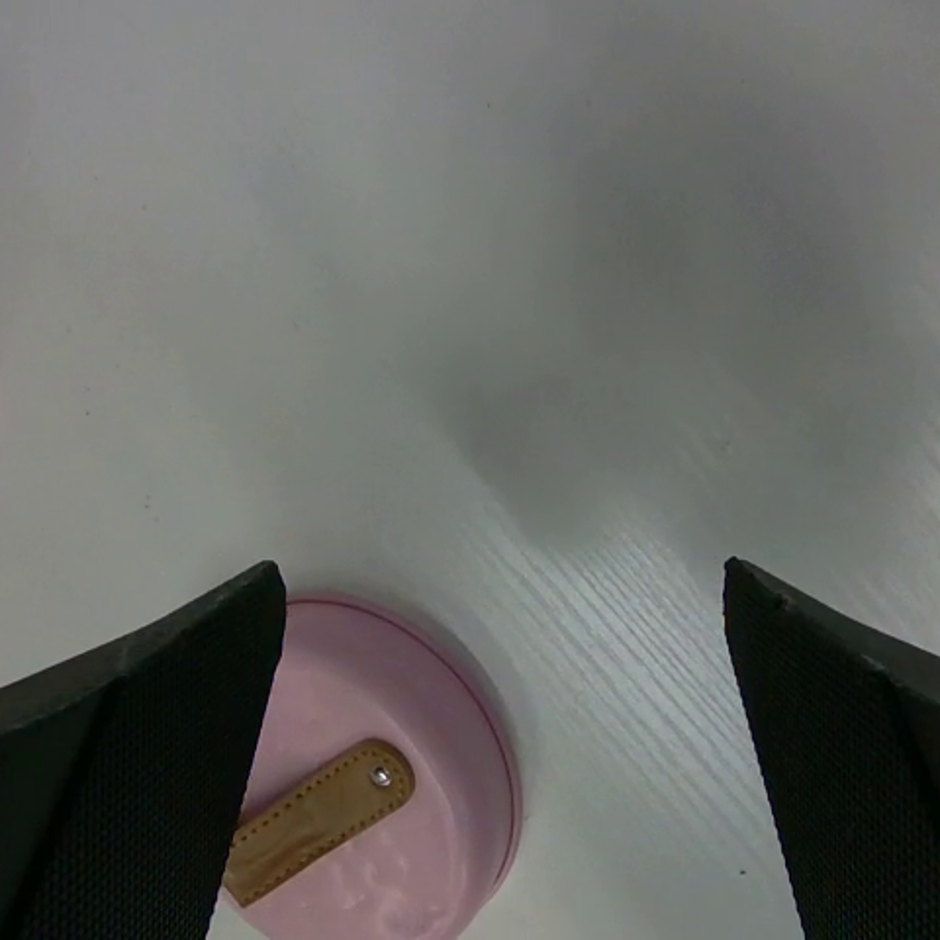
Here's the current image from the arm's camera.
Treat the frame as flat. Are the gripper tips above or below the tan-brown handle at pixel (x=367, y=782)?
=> In the frame, the gripper tips are above the tan-brown handle at pixel (x=367, y=782).
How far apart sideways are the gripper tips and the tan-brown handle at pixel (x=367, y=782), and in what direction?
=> The lateral offset of the tan-brown handle at pixel (x=367, y=782) from the gripper fingertips is 34 millimeters to the left.
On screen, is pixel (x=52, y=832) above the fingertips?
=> No.
